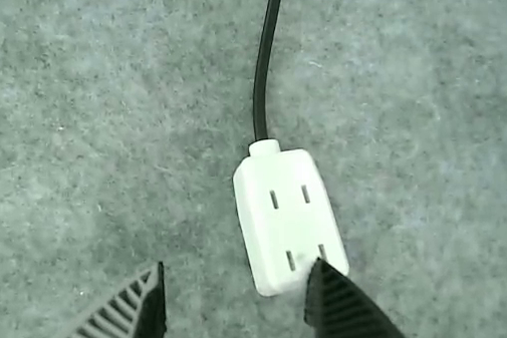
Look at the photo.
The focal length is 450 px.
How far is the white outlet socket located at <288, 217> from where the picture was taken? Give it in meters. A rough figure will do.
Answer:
0.16m.
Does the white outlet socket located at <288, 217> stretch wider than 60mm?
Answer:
no
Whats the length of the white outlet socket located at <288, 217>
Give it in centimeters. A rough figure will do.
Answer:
Maybe 5cm.
